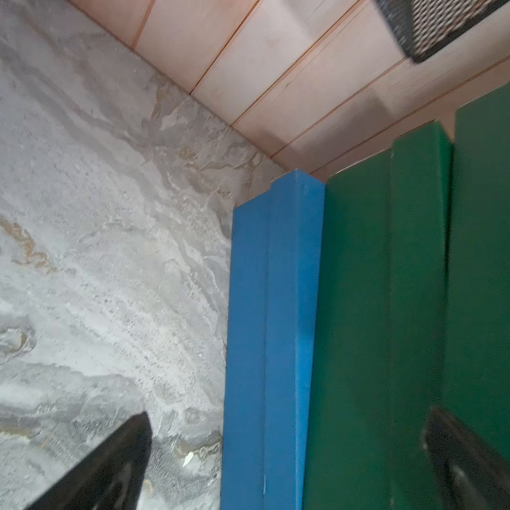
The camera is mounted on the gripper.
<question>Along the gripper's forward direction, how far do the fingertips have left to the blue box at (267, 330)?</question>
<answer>15.8 centimeters</answer>
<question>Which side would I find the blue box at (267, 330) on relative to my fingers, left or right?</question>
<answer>Left</answer>
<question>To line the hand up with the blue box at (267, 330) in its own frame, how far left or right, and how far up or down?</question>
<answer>Left: 2.1 centimeters, then down: 9.5 centimeters</answer>
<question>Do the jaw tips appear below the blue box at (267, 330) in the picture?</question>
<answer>Yes</answer>
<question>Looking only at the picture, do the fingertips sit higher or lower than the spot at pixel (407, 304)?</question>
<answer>Lower</answer>
